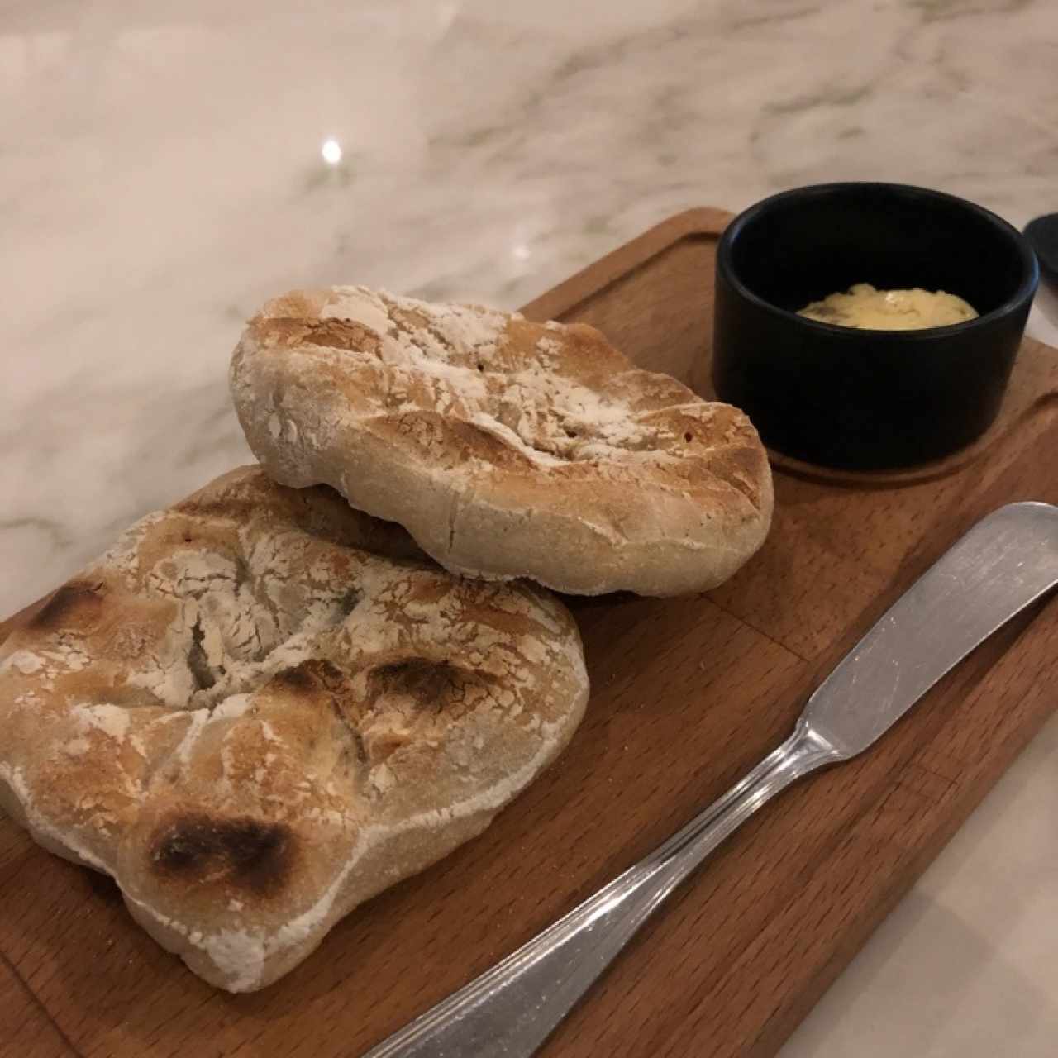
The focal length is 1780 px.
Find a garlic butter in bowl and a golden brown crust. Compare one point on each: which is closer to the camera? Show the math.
Garlic butter in bowl: at (869, 323), depth ~ 40.4 cm
Golden brown crust: at (502, 439), depth ~ 32.9 cm
Depths: 32.9 < 40.4
Closer: golden brown crust
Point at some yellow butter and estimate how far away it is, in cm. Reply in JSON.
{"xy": [888, 308], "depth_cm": 40.6}
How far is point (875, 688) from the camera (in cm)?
34.6
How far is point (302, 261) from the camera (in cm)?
49.3
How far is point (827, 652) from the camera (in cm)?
36.0
